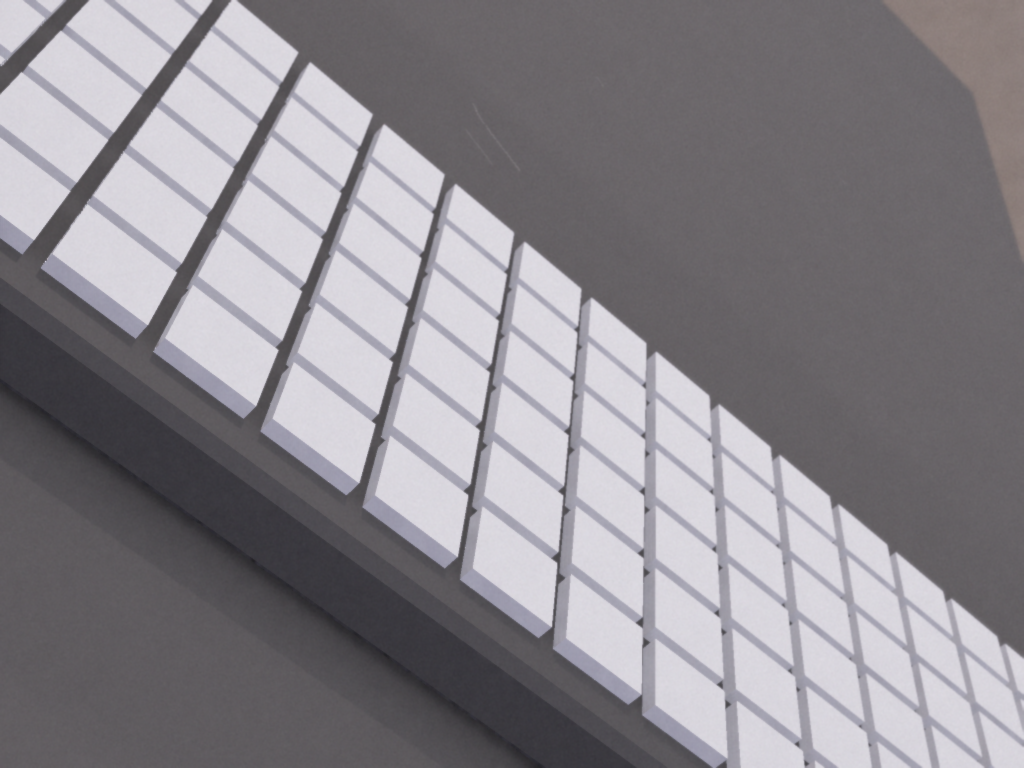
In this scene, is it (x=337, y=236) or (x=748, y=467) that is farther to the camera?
(x=748, y=467)

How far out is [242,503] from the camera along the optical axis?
9.04 inches

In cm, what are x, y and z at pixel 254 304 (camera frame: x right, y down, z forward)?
(-3.9, -1.2, 25.0)

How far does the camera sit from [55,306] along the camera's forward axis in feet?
0.722

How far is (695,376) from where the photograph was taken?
406 millimetres

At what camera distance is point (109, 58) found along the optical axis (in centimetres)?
26.8

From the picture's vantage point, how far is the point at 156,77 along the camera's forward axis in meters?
0.281

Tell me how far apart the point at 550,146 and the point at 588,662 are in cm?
21.8

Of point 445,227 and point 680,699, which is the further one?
point 445,227

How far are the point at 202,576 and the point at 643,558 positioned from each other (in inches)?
3.62

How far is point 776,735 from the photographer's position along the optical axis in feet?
0.907

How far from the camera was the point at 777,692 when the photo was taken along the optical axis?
28.7 centimetres

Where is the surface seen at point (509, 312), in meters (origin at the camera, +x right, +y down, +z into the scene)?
(0.000, -0.014, 0.315)

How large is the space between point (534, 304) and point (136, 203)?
99 mm

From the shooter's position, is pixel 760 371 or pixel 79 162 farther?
pixel 760 371

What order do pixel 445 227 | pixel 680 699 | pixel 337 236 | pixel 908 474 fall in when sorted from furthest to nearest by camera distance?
pixel 908 474 > pixel 445 227 > pixel 337 236 > pixel 680 699

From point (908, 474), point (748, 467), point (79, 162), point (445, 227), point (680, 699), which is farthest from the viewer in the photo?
point (908, 474)

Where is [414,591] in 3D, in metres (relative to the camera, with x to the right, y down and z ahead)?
(-0.014, 0.030, 0.237)

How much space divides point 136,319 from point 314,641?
0.053m

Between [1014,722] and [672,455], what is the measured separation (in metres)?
0.104

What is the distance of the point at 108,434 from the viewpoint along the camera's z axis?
0.225 metres

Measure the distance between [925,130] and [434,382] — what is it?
0.643 metres

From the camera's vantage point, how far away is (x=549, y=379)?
1.000 ft
